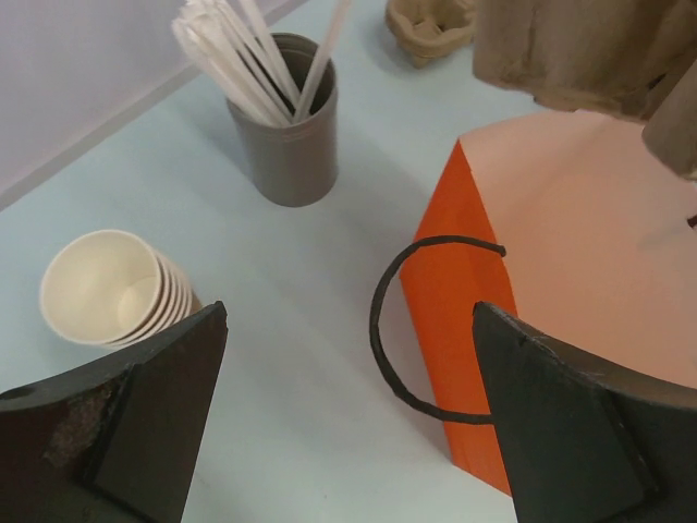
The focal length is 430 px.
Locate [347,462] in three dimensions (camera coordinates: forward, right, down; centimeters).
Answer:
(42.2, -0.4, 19.7)

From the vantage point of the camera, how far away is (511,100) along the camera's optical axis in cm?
56.7

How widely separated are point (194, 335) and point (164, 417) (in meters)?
0.026

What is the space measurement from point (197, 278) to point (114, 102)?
0.875 ft

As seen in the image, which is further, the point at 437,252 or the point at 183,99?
the point at 183,99

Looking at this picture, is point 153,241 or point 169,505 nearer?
point 169,505

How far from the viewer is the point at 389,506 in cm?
41.1

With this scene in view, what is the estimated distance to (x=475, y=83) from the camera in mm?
575

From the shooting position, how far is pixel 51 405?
0.066 metres

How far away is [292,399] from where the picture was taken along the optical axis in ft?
1.439

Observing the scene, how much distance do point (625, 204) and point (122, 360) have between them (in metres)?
0.257

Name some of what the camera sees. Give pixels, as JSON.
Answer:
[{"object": "bag", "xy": [566, 241]}]

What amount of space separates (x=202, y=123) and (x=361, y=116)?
8.03 inches

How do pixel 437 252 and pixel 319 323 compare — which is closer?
pixel 437 252

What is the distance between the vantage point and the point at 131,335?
0.317m

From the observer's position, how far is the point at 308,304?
0.470 m

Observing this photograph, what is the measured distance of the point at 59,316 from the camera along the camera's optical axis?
0.315m

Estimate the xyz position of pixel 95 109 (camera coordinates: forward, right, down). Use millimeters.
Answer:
(527, -322, -194)
